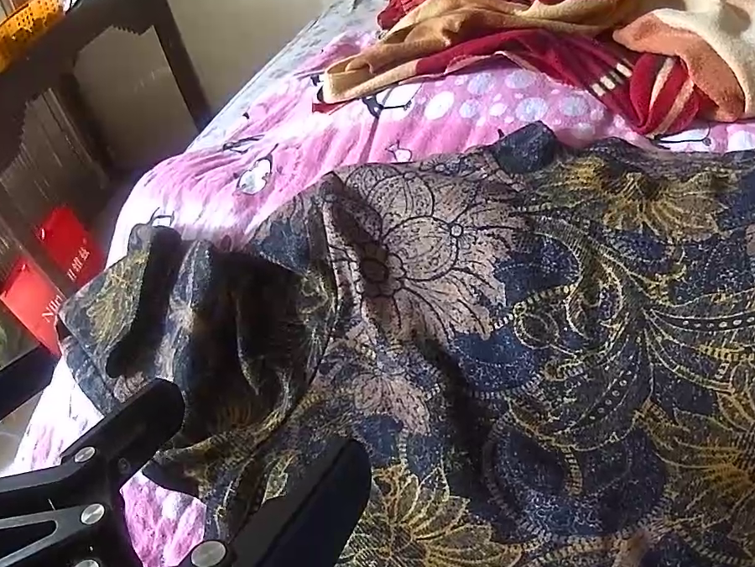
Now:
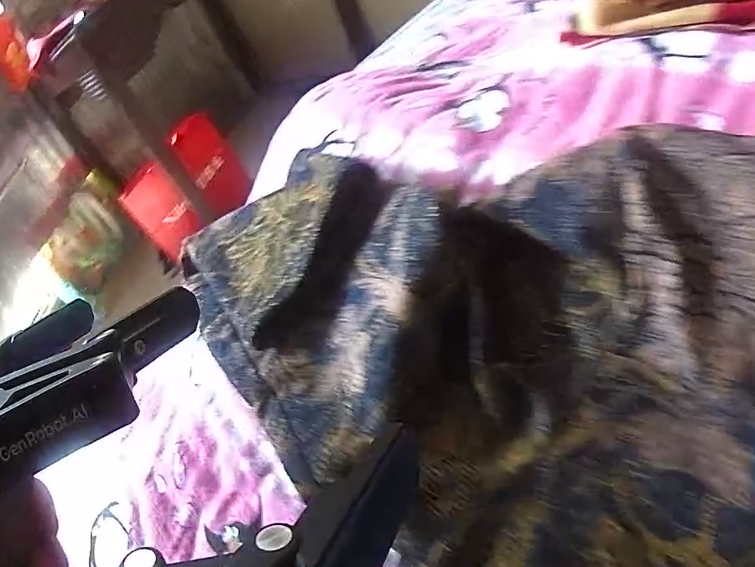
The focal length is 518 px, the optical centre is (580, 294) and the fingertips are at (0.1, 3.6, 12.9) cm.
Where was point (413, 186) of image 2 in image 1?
[199, 240]
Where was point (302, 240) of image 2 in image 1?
[134, 292]
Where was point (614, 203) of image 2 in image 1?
[317, 228]
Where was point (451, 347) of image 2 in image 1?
[227, 348]
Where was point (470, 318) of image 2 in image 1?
[237, 327]
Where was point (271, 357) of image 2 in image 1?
[120, 382]
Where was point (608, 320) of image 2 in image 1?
[327, 314]
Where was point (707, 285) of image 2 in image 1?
[384, 275]
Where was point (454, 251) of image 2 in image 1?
[224, 282]
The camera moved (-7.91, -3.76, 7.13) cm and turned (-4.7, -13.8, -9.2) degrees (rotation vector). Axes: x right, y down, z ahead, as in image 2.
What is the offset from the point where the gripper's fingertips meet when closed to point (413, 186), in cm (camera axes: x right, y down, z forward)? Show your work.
In image 1: (199, 240)
Lens distortion: too large to triangulate
Estimated depth ≈ 21.2 cm
Right of the camera ≈ -7.2 cm
Down from the camera ≈ -4.7 cm
Offset = (right, down, depth) - fingertips = (-7.2, -4.7, 21.2) - (0.1, 3.6, 12.9) = (-7.3, -8.3, 8.3) cm
Between the fingers? no
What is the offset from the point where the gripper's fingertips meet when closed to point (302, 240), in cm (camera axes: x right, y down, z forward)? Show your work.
In image 1: (134, 292)
Lens distortion: too large to triangulate
Estimated depth ≈ 22.5 cm
Right of the camera ≈ -13.6 cm
Down from the camera ≈ -2.7 cm
Offset = (right, down, depth) - fingertips = (-13.6, -2.7, 22.5) - (0.1, 3.6, 12.9) = (-13.7, -6.3, 9.6) cm
Between the fingers? no
